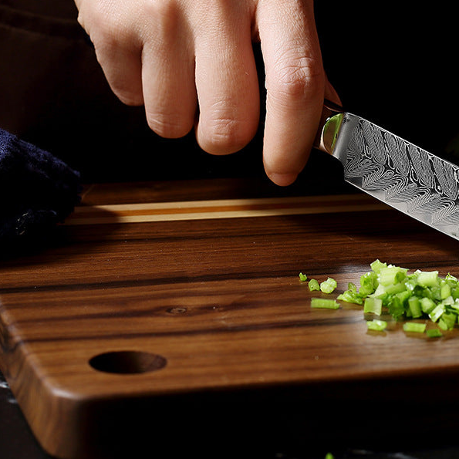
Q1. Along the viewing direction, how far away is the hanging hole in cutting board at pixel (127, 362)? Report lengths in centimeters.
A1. About 39.2 cm.

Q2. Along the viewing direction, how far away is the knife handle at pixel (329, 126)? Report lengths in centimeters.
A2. About 48.7 cm.

